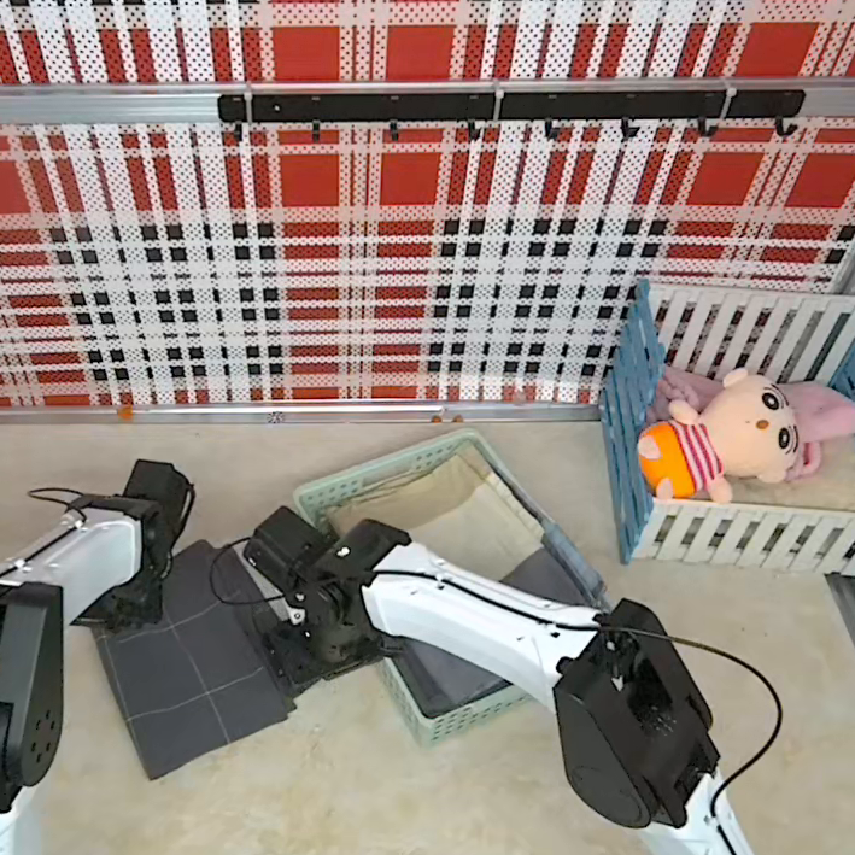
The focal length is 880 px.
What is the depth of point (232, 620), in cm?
100.8
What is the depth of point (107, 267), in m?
1.109
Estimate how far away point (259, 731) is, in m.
0.921
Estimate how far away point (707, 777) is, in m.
0.602
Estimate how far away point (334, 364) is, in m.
1.255
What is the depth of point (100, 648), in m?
0.963
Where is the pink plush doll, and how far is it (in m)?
(716, 431), 0.987 m
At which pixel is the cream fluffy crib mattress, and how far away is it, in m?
(843, 475), 1.049 m
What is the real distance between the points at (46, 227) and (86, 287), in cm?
9.7
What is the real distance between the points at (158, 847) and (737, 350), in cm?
91.9
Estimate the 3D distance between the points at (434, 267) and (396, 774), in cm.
62.2
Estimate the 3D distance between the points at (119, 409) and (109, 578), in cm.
62.0
